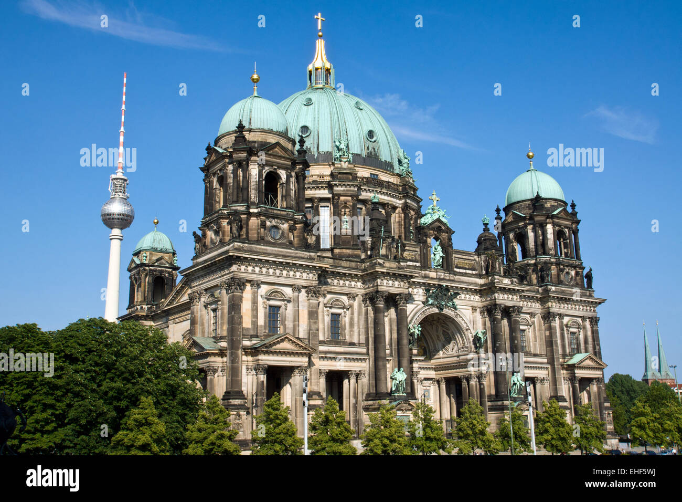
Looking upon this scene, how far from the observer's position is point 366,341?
60.8 m

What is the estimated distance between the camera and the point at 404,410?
58438 millimetres

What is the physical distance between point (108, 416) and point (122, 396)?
1.69 metres

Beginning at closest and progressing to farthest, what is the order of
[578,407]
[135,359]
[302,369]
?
[135,359], [302,369], [578,407]

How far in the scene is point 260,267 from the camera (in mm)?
54562

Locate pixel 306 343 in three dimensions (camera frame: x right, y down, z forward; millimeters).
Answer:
(-2863, 7715, 55719)

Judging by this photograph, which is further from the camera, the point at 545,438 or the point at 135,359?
the point at 545,438

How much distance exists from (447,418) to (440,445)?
21408mm

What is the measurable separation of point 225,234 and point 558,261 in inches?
1633

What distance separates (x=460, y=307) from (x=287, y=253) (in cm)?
2207

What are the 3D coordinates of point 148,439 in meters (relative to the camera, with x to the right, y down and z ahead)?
(-11.55, 11.33, 40.16)

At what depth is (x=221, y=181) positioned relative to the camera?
193ft

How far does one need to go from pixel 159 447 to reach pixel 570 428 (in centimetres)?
3661

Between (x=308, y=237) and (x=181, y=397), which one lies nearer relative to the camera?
(x=181, y=397)

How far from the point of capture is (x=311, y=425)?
47250 mm

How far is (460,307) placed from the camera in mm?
69500

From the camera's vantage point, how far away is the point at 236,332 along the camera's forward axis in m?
52.0

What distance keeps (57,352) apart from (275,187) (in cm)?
2429

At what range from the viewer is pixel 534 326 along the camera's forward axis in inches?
2953

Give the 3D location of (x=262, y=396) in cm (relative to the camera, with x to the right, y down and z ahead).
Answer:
(-607, 1127, 5175)

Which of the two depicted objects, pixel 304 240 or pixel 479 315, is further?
pixel 479 315

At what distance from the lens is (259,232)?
55.6m
